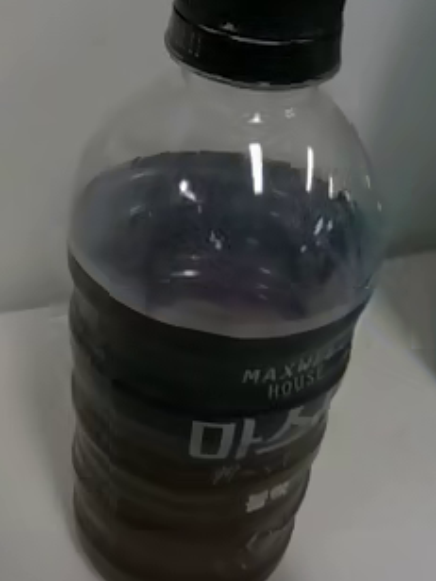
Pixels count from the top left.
**Question:** Given 20 inches, is the spot at pixel [423, 525] nearer the camera than that?
**Answer:** yes

**Question:** Tell me the distance from the viewpoint to the bottle at [221, 289]. I need it in inches.
**Answer:** 5.5 inches

**Question:** How far is the spot at pixel [4, 572] from where the picture was taken, in inches?
**Answer:** 8.8 inches

**Question:** Under 3 inches from the camera, the spot at pixel [104, 400]?
**Answer:** no

